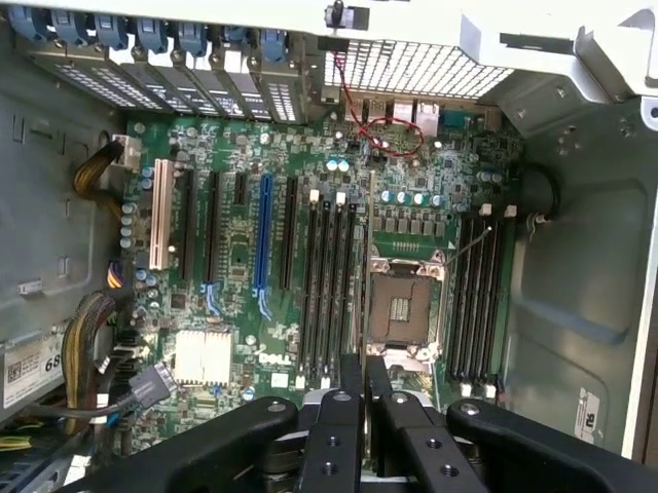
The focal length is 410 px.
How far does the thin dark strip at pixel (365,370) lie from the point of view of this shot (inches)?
5.5 inches
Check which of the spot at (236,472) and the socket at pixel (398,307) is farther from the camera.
the socket at pixel (398,307)
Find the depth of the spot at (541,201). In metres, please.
0.304 metres
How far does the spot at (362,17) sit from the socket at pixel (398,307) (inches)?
8.8 inches
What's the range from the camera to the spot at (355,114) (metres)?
0.311 metres
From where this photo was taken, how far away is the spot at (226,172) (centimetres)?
32.7 centimetres
